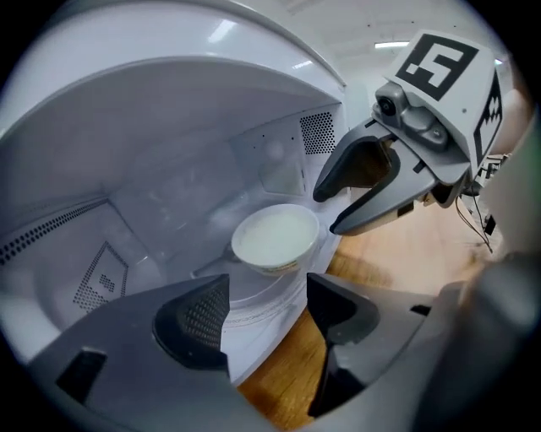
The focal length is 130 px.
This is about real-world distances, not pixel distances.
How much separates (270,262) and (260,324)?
7.3 centimetres

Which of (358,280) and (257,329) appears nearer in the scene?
(257,329)

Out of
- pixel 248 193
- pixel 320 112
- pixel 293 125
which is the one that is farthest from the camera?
pixel 248 193

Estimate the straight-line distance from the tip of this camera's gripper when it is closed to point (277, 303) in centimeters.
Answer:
4.4

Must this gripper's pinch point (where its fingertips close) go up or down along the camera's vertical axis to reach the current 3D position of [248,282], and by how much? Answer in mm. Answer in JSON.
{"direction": "down", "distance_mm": 33}

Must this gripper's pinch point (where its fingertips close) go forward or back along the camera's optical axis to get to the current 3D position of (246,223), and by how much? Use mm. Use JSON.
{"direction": "forward", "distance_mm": 22}

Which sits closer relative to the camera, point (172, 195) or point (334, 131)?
point (334, 131)

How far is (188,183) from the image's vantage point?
0.823 ft

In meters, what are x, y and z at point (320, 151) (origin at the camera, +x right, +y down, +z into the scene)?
(0.076, -0.093, 0.169)

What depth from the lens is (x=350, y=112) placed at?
5.40 inches

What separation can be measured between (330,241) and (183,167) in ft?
1.02

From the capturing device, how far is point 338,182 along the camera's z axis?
0.443 ft

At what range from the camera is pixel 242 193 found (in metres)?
0.36

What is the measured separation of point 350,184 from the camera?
13.8cm

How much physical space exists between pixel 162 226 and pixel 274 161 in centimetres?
26.6

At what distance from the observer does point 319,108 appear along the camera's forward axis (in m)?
0.13

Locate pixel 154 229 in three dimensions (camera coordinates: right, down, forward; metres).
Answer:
(-0.234, 0.032, 0.207)

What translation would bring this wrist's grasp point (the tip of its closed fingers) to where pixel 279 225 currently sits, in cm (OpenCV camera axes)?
(0.2, -4.3, 1.0)

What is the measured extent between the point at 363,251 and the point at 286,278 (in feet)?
0.50

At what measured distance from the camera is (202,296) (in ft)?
0.17

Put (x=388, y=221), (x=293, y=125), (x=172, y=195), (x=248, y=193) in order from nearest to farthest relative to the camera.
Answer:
(x=388, y=221) < (x=293, y=125) < (x=172, y=195) < (x=248, y=193)

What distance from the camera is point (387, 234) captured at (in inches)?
7.76

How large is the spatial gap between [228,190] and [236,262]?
0.21 meters

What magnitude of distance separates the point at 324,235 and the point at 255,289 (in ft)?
0.41

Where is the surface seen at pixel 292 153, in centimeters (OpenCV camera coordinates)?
(3.9, -10.1, 20.0)

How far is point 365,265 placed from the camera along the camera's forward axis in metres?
0.17

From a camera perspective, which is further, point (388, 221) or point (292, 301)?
point (292, 301)
